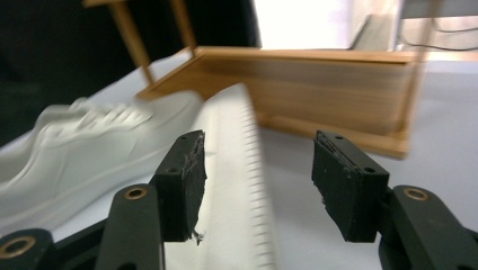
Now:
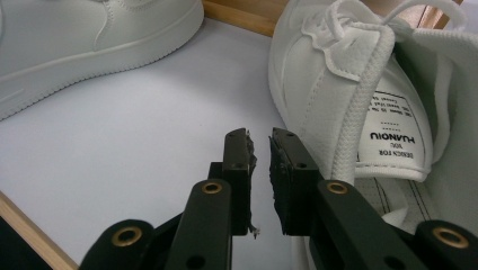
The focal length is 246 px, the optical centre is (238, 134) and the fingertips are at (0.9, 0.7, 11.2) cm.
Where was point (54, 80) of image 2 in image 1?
[100, 188]
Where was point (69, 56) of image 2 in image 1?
[110, 169]
